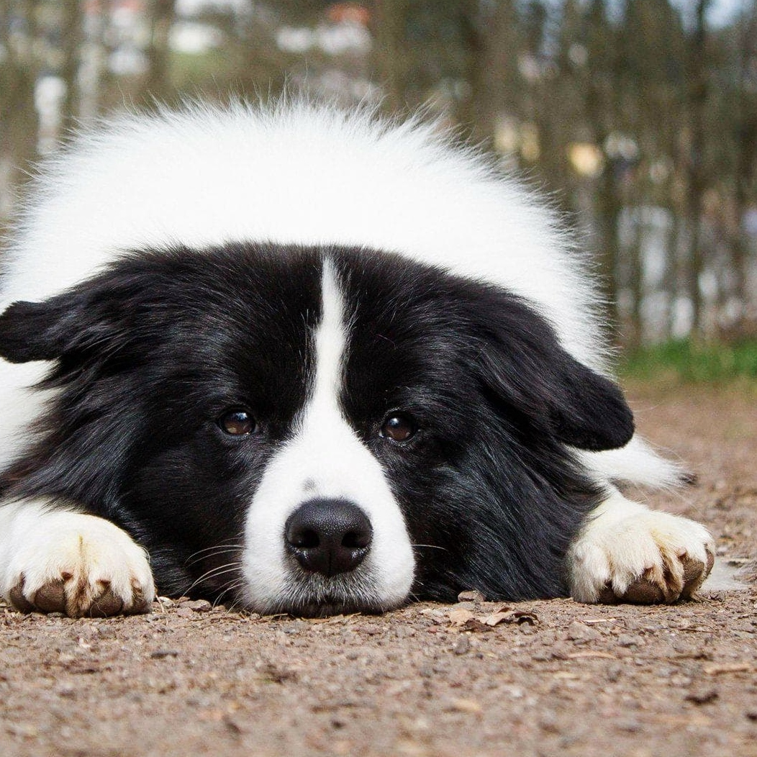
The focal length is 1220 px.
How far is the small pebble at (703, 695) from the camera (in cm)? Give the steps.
Endpoints: (685, 699), (718, 692)
Real size ~ 6.2 cm
Size in pixels = sqrt((718 - 685)**2 + (699 - 692)**2) = 34 px
Distance = focal length * real size / size in pixels = 1220 * 6.2 / 34 = 222.5 cm
